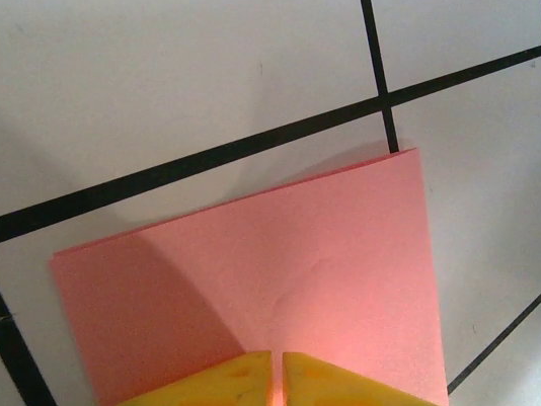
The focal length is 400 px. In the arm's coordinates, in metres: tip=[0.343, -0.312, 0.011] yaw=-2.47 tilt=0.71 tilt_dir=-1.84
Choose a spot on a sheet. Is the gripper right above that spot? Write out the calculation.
Sheet: pixel (301, 253)
Where the gripper would land: (270, 368)
Error right in the image ≈ 0.008 m
Error up in the image ≈ 0.027 m
Image right, in the arm's axes = (cos(yaw), sin(yaw)) = (cos(-2.47), sin(-2.47)) = (-0.783, -0.622)
Image up, in the arm's axes = (-sin(yaw), cos(yaw)) = (0.622, -0.783)
Move = error right · image right + error up · image up = 0.008 · (-0.783, -0.622) + 0.027 · (0.622, -0.783) = (0.011, -0.026) m
Target = tip + move = (0.343, -0.312) + (0.011, -0.026) = (0.354, -0.338) m
Length of the move = √(0.011² + (-0.026)²) = 0.028 m
Lined up (within 0.02 m)? 0.028 ≥ 0.02, so no
